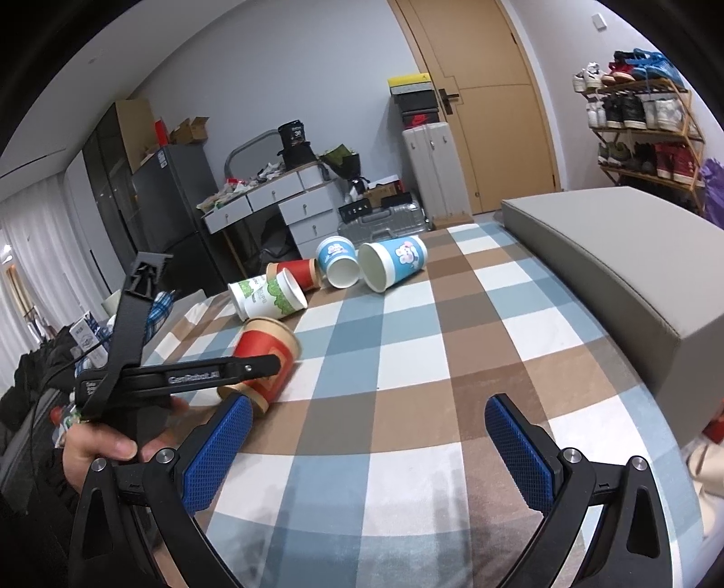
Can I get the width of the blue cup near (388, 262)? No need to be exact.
The blue cup near (388, 262): about 6 cm.

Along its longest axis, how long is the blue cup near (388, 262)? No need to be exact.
Maybe 10 cm.

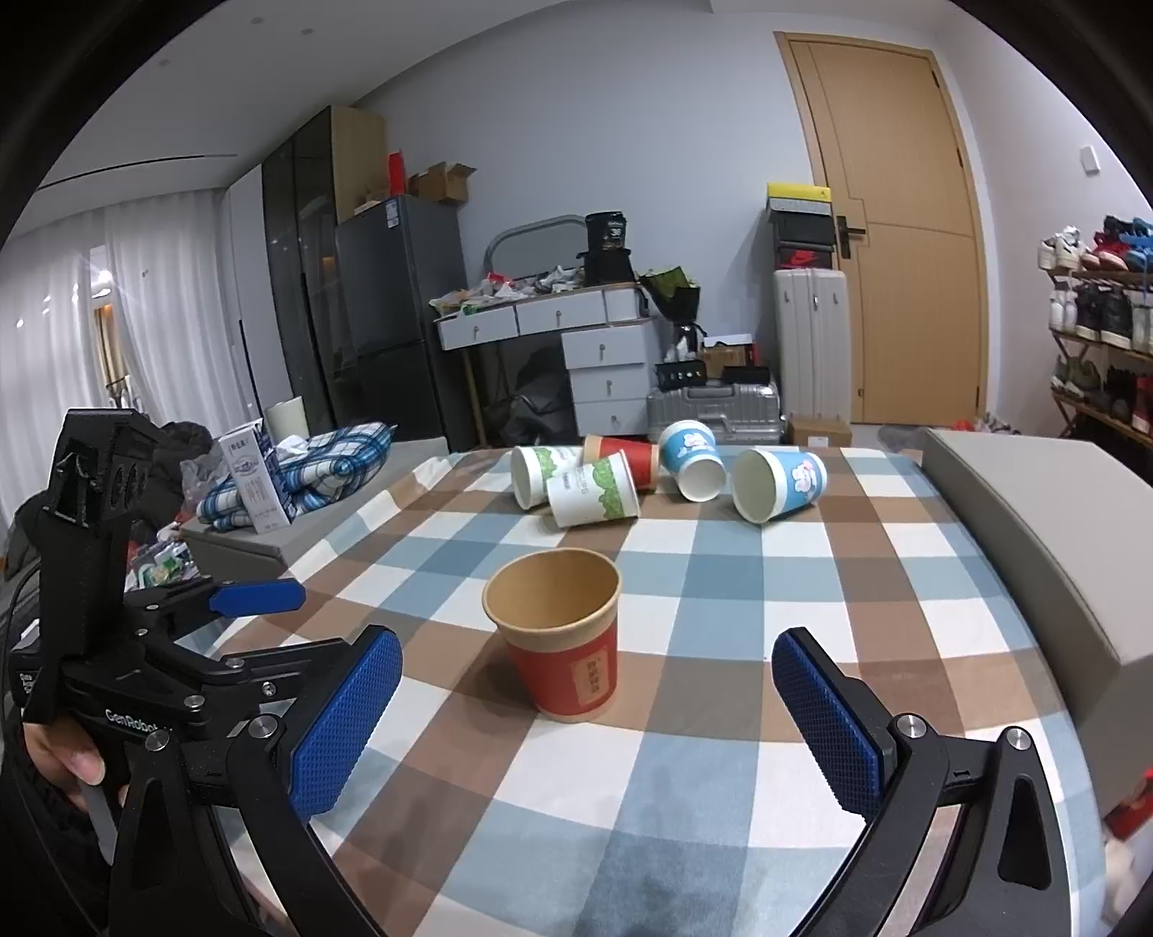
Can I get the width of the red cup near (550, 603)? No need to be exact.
The red cup near (550, 603): about 6 cm.

